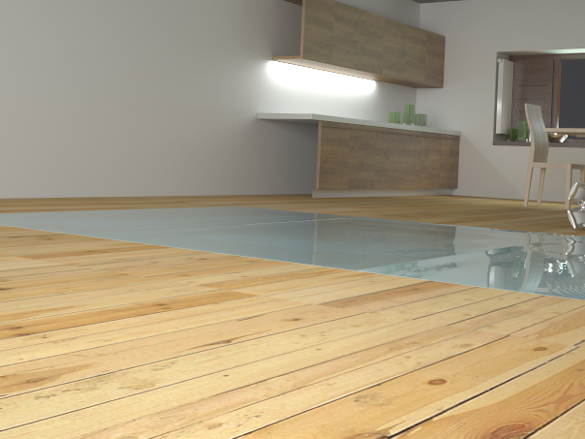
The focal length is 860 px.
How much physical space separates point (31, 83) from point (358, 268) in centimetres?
406

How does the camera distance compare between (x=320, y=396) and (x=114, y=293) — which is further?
(x=114, y=293)

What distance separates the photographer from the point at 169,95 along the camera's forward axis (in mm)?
7391

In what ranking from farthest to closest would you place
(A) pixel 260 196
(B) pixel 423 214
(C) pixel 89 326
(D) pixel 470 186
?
(D) pixel 470 186 → (A) pixel 260 196 → (B) pixel 423 214 → (C) pixel 89 326

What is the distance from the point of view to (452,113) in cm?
1071

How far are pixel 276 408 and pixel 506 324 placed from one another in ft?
3.04

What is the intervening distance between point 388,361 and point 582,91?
30.6ft

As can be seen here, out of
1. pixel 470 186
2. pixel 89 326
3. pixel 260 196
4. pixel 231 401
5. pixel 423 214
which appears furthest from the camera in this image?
pixel 470 186

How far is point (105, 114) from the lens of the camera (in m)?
6.83

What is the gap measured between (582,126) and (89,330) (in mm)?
9334

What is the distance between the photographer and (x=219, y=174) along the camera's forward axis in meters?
8.00

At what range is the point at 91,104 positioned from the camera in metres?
6.71

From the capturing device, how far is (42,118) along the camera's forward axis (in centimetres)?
635

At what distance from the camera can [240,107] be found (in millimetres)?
8165

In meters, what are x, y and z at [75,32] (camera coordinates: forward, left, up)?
(6.52, 1.66, 1.43)

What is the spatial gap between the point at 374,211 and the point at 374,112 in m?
3.96

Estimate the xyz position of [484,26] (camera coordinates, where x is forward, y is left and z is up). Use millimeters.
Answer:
(10401, -2375, 2377)

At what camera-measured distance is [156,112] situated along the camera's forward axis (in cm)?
728

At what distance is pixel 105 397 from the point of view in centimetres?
133

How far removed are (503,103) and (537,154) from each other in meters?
2.14

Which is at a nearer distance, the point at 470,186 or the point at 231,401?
the point at 231,401

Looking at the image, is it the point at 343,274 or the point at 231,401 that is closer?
the point at 231,401

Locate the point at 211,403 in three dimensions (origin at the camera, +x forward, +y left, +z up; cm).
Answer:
(132, 12, -28)
